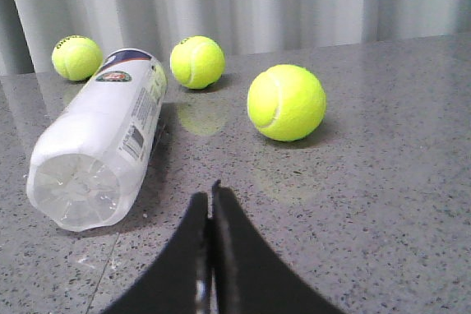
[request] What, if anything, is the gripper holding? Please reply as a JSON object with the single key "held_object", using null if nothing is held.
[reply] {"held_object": null}
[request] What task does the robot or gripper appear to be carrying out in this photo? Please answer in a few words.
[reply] Apparently reaching for objects on a surface
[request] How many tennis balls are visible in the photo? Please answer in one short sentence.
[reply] There are three tennis balls visible.
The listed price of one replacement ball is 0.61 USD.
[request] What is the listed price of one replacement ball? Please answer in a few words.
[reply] 0.61 USD
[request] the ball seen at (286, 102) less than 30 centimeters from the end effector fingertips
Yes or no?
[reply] yes
